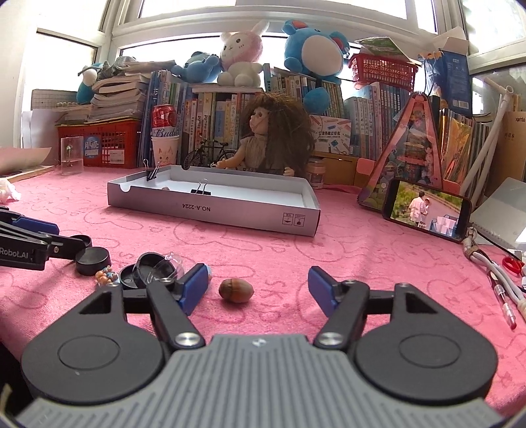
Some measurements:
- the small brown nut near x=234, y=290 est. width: 0.024 meters
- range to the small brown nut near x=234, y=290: 0.162 meters
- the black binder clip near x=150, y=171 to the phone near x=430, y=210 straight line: 0.512 meters
